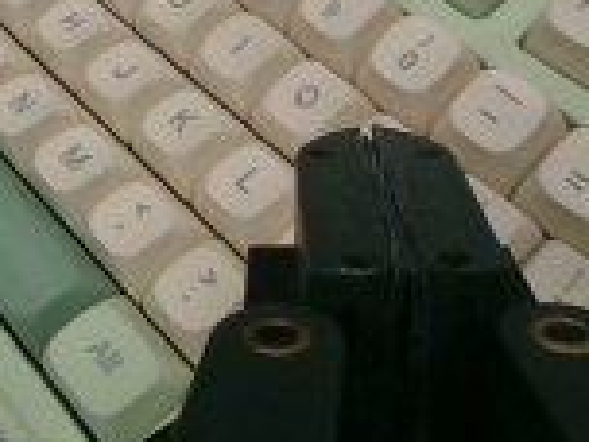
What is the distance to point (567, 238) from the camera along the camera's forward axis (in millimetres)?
135

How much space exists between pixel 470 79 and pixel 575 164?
2.6 cm

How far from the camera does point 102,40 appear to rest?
0.555 feet

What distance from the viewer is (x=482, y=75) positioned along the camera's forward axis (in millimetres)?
145

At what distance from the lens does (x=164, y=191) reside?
0.152 metres

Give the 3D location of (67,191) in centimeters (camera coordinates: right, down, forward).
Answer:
(-4.1, -0.5, 15.2)

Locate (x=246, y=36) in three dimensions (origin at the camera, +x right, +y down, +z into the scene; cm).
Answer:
(-0.9, -3.6, 16.2)

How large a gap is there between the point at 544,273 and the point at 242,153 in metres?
0.056

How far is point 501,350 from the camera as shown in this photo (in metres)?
0.069

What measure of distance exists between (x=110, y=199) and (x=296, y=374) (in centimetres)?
9.1

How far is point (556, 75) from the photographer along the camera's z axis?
151 millimetres

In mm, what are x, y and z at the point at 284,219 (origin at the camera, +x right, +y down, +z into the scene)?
(-2, -1, 144)

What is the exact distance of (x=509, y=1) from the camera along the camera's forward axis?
16.1cm

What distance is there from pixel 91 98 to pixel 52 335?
49 mm

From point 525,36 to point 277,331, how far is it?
10.6cm

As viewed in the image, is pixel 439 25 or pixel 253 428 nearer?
pixel 253 428

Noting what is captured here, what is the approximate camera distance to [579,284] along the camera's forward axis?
0.129 m

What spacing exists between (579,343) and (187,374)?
8.0cm

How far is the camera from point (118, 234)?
0.146m

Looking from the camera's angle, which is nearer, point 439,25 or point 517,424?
point 517,424
